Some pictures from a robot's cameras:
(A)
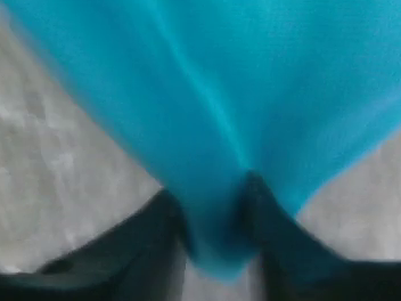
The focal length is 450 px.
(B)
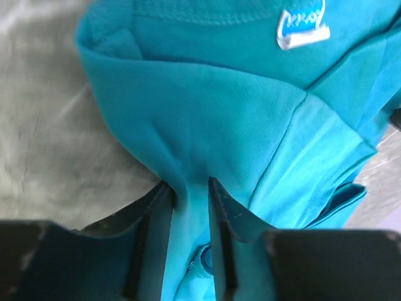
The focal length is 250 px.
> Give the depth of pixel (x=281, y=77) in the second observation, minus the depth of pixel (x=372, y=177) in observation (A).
-0.026 m
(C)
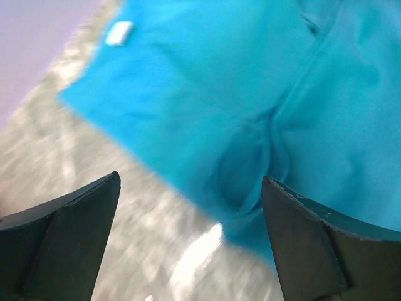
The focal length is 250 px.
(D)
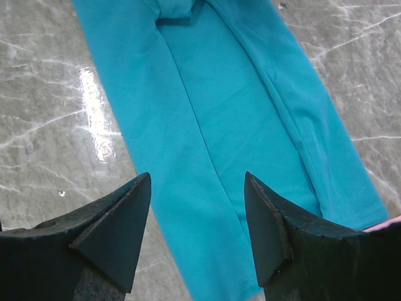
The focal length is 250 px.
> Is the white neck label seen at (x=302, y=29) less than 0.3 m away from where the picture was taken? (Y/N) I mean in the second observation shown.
Y
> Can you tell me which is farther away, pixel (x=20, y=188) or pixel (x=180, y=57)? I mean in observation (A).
Pixel (x=20, y=188)
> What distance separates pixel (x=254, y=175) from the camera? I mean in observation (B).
0.169 m
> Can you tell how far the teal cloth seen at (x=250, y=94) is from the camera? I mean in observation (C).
0.213 m
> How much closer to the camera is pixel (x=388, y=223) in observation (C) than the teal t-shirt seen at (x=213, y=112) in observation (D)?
0.156 m
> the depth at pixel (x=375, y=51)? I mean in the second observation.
0.150 m
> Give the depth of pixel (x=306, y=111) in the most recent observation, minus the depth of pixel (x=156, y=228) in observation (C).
0.090 m
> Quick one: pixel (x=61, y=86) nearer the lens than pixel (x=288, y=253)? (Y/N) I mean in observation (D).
N
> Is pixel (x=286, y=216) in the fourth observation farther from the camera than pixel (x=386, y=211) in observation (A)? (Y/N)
N
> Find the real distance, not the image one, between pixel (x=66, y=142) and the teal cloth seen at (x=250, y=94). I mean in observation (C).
0.207 m
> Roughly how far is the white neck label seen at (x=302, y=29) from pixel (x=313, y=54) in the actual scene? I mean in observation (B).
0.020 m
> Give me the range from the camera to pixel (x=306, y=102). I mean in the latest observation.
0.322 m
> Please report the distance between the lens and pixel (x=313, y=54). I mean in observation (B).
0.134 m
